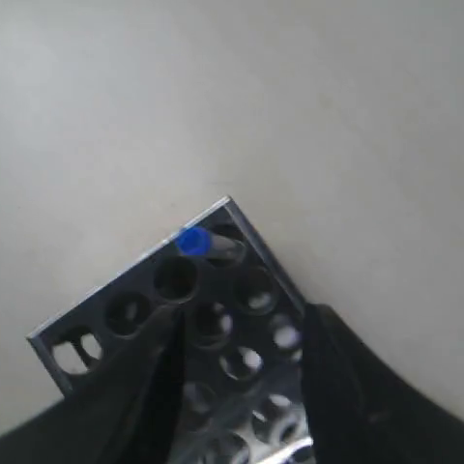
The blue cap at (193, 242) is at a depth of 184 millimeters.
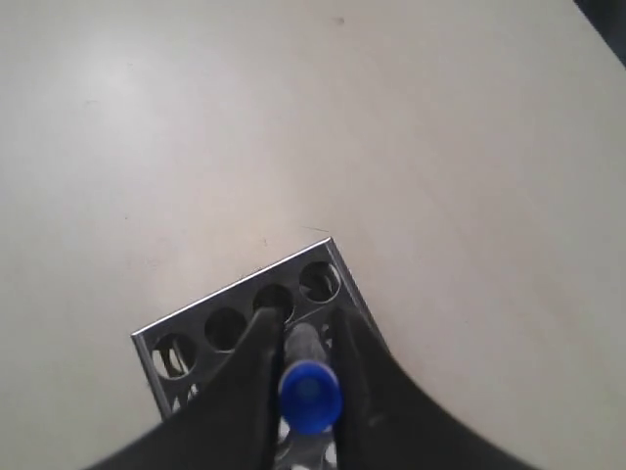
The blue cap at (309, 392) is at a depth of 92 millimeters.
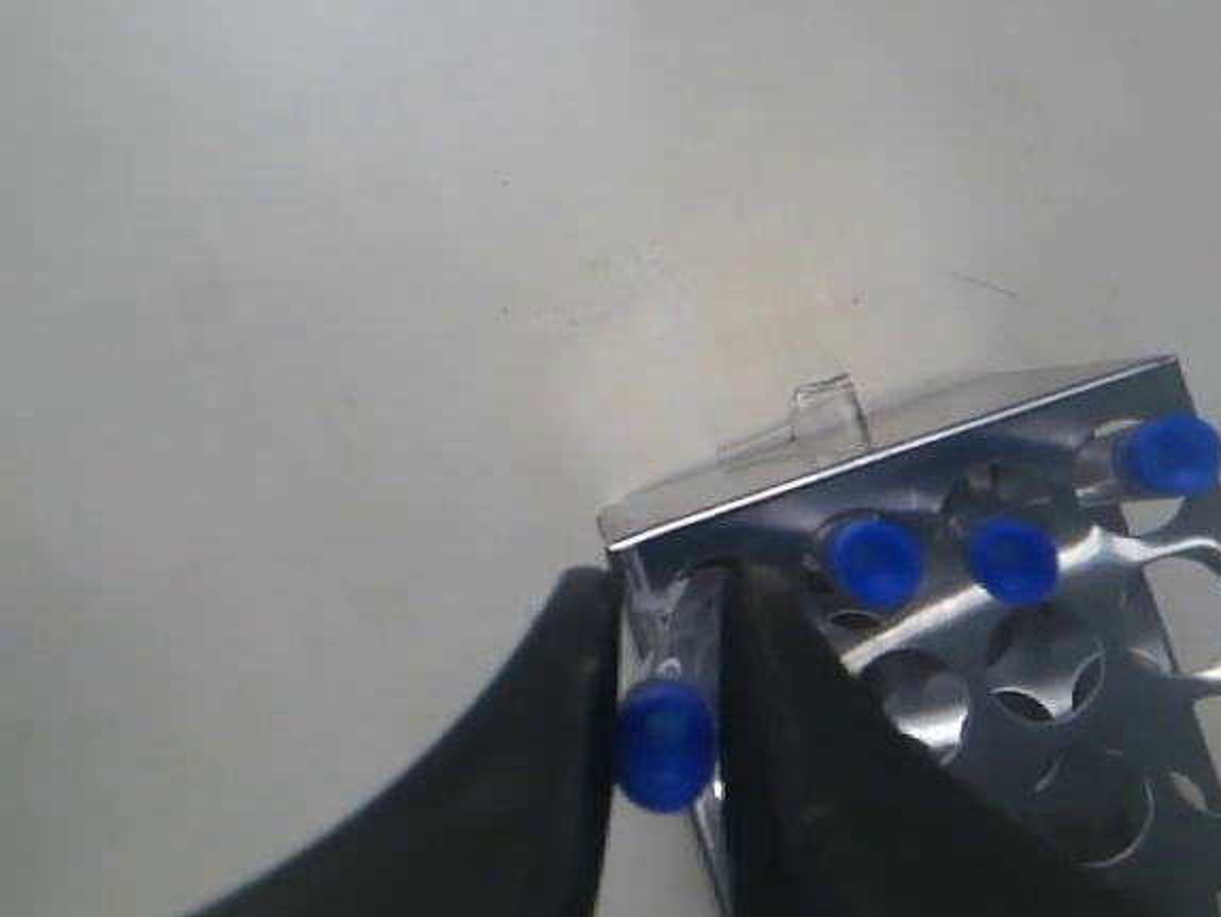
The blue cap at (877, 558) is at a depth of 150 millimeters.
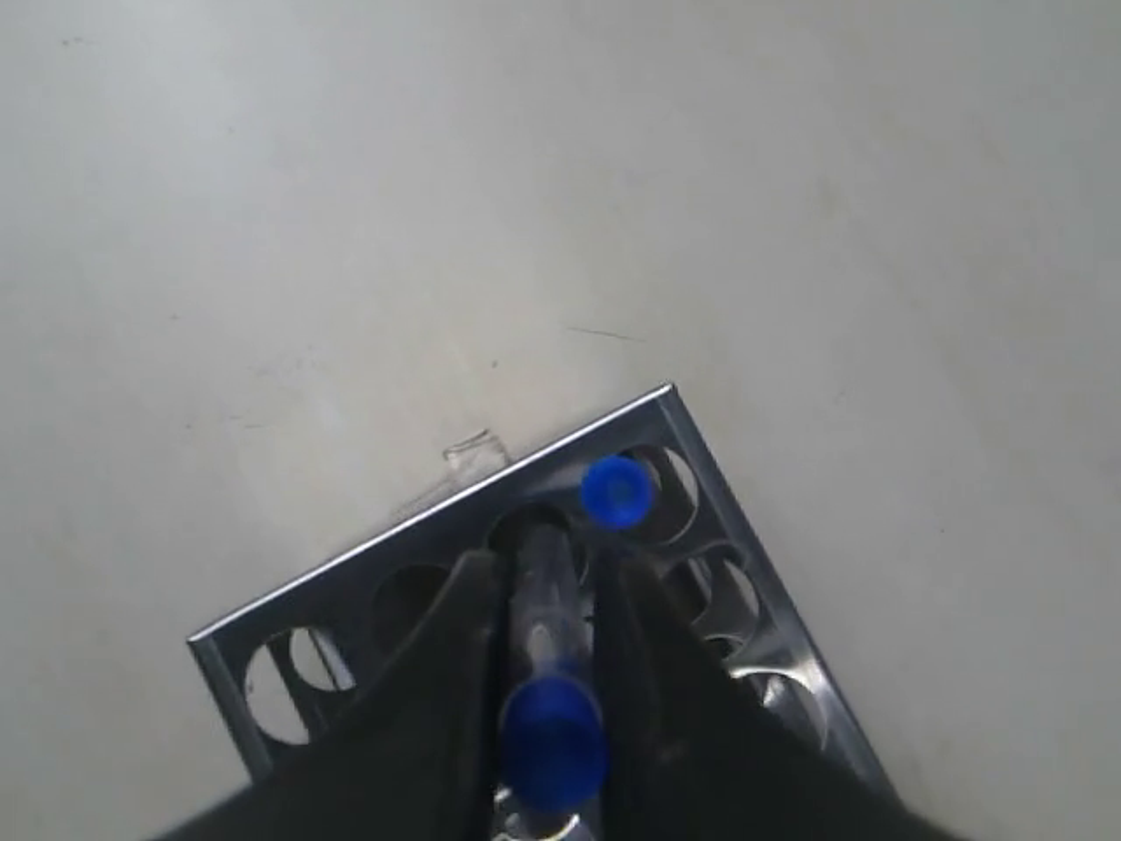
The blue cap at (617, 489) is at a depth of 143 millimeters.
